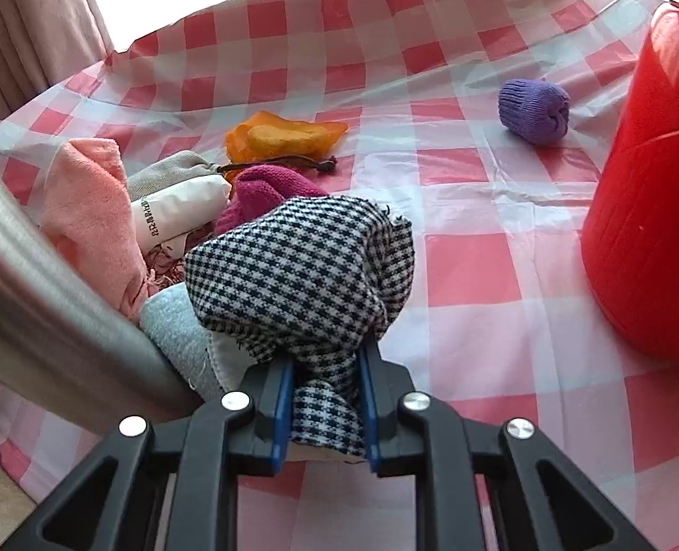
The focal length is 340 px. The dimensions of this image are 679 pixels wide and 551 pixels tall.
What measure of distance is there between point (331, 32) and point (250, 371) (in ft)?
1.508

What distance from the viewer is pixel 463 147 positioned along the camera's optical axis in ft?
0.905

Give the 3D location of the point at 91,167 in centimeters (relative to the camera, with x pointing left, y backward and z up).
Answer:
(12.4, -13.3, 5.2)

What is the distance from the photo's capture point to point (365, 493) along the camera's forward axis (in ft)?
0.436

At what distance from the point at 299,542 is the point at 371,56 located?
502 millimetres

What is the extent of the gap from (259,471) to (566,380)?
0.498 feet

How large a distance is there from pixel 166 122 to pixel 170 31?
16.1 centimetres

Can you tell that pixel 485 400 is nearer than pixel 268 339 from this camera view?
No

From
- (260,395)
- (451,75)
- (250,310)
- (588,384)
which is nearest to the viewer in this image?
(260,395)

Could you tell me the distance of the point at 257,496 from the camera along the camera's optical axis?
0.457 ft

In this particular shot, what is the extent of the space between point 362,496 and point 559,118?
30.8 centimetres

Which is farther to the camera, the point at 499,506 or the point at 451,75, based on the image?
the point at 451,75

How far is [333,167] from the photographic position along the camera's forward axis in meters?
0.291

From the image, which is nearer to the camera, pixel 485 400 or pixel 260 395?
pixel 260 395

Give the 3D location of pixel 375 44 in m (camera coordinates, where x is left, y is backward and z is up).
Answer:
(-0.051, -0.382, 0.307)

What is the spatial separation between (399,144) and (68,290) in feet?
0.927

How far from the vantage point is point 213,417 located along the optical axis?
73 mm

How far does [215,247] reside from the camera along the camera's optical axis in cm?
11.7

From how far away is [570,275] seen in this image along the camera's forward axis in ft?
0.575

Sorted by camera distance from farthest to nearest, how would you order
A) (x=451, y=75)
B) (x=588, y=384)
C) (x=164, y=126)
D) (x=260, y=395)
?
(x=164, y=126) > (x=451, y=75) > (x=588, y=384) > (x=260, y=395)

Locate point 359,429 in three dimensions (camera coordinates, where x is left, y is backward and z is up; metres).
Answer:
(-0.006, -0.095, -0.046)

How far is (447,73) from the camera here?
34.9 centimetres

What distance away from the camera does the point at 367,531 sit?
12.1 centimetres
